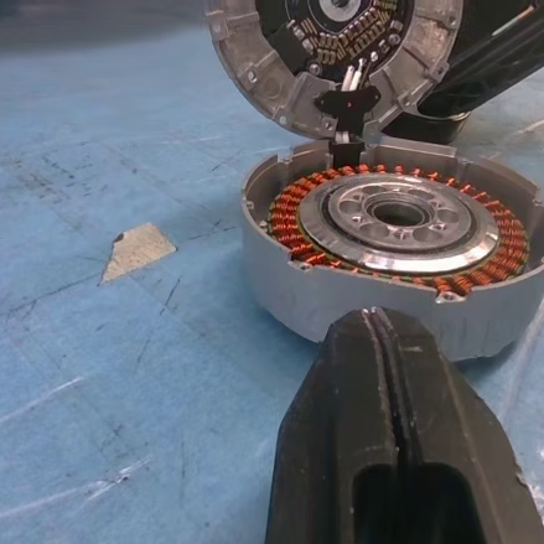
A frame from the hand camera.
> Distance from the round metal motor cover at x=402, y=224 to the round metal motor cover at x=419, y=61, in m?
0.066m
